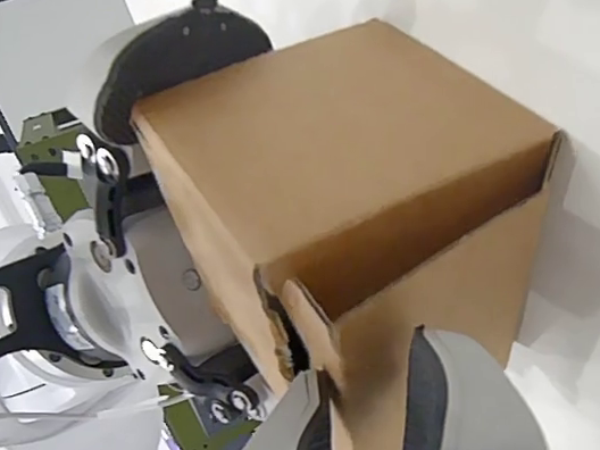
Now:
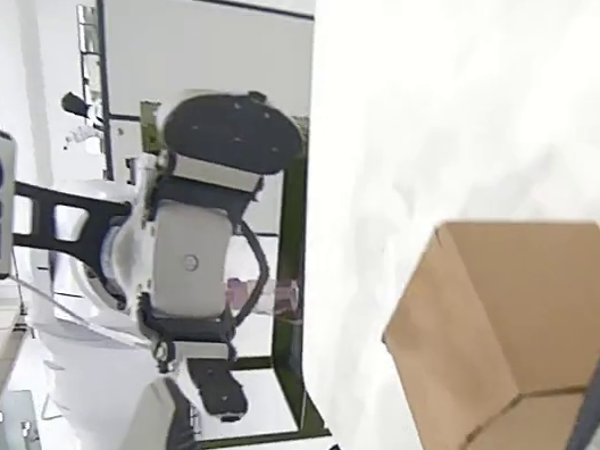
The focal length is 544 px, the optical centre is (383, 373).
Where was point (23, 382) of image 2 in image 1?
hidden
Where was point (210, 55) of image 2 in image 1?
[88, 40]
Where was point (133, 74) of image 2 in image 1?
[23, 93]
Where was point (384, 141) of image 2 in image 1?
hidden
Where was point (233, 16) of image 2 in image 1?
out of view
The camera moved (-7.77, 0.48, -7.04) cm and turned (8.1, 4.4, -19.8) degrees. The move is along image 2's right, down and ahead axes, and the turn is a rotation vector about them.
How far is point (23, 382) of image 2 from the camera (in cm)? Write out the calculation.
In image 1: hidden, so can't triangulate
Depth by eye ≈ 580.6 cm
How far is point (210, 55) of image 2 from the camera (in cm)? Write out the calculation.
In image 1: (88, 40)
Lens distortion: too large to triangulate
Depth by eye ≈ 156.4 cm
